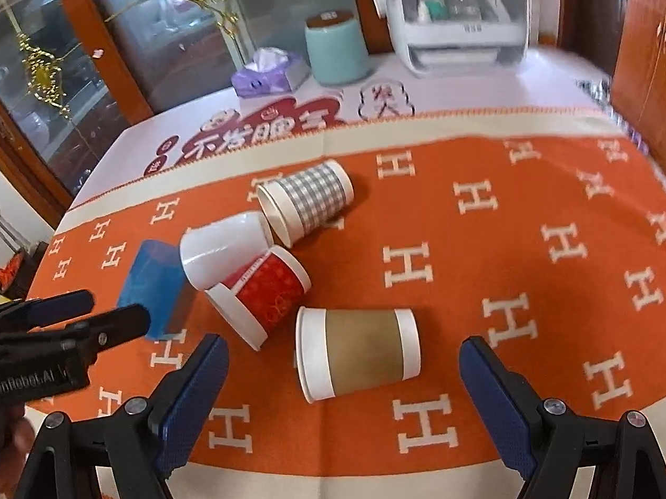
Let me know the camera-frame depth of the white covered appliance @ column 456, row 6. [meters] 0.414 meters
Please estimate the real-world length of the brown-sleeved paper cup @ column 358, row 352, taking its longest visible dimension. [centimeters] 8.9 centimeters
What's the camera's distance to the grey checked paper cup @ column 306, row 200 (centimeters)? 31.8 centimeters
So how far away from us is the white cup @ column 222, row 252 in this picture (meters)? 0.312 meters
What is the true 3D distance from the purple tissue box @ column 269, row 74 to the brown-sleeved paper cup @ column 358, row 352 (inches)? 22.9 inches
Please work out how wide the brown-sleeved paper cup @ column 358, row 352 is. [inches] 2.4 inches
